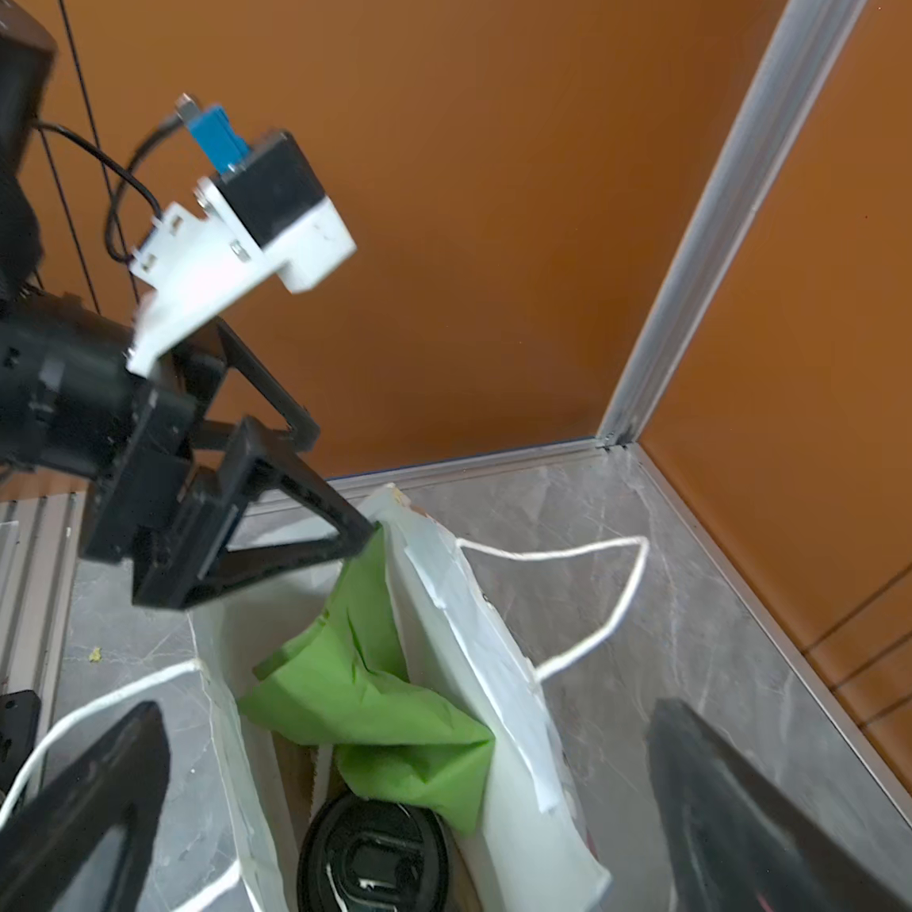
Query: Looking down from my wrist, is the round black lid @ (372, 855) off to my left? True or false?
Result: true
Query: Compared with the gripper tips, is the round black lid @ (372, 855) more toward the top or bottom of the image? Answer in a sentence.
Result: The round black lid @ (372, 855) is closer to the bottom edge than the gripper tips.
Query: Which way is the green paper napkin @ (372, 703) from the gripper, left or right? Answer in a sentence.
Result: With the gripper as reference, the green paper napkin @ (372, 703) sits to the left.
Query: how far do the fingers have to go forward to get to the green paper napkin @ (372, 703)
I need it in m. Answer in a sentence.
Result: The forward offset of the green paper napkin @ (372, 703) from the gripper's fingertips along the gripper's pointing direction is 0.130 meters.
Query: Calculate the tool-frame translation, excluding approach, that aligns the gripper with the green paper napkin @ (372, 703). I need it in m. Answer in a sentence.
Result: In gripper coordinates, pointing the fingers straight at the green paper napkin @ (372, 703) calls for a shift of 0.021 meters left and 0.162 meters down.
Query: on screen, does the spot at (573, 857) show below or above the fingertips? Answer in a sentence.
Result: The spot at (573, 857) appears below the fingertips in the photo.
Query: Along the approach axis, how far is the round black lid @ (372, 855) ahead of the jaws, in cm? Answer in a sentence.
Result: In the pointing direction, the distance still to close between the jaws and the round black lid @ (372, 855) is 10.6 centimeters.
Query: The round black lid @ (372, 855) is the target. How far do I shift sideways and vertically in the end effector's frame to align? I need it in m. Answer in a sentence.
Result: The alignment correction needed for the round black lid @ (372, 855) in the tool frame is 0.022 meters left and 0.250 meters down.
